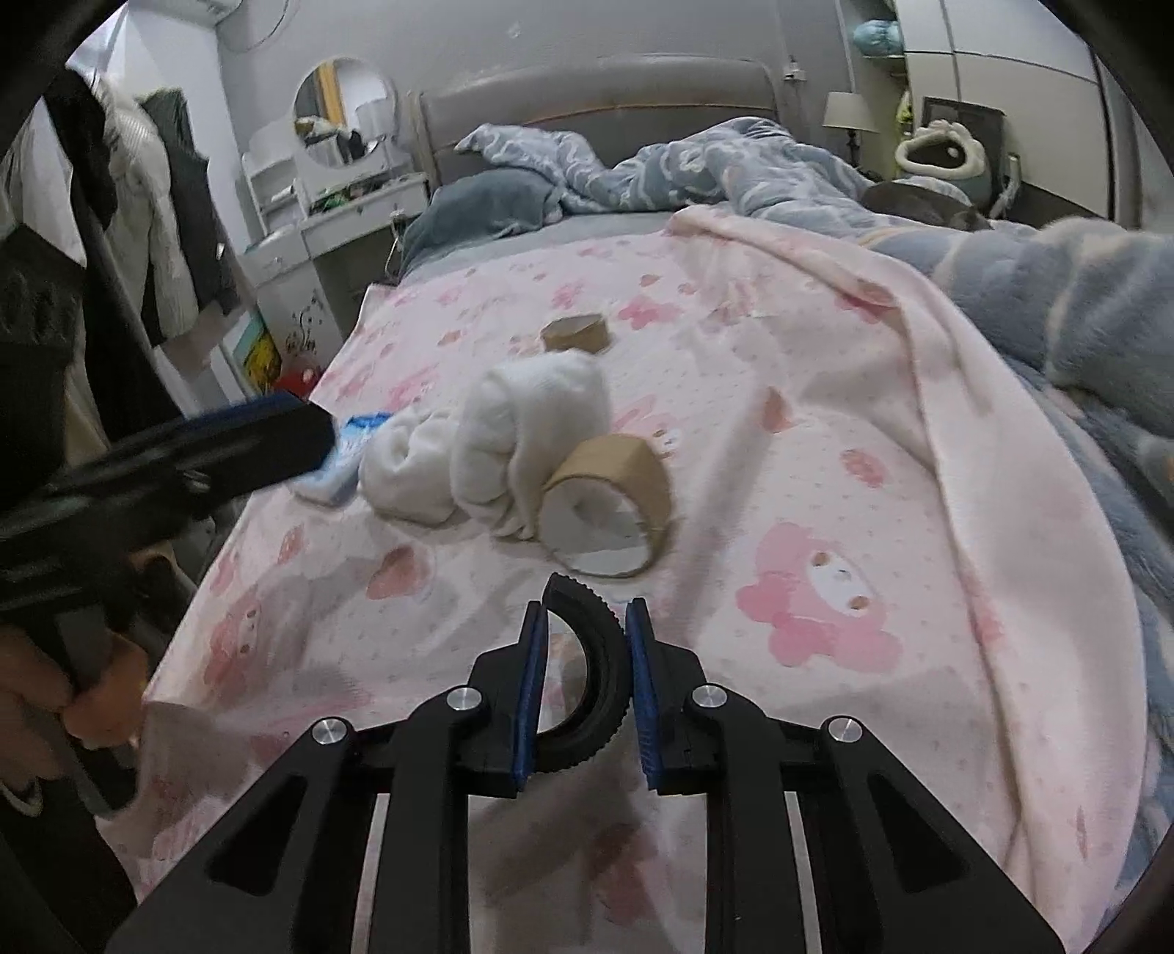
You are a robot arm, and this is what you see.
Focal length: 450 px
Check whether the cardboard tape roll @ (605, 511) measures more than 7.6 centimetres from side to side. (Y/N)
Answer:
N
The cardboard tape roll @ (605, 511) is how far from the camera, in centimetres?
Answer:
Its depth is about 13.8 centimetres.
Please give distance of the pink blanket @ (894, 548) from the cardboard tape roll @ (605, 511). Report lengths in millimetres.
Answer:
Straight line: 111 millimetres.
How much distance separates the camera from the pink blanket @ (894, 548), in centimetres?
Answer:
Close to 14.0 centimetres.
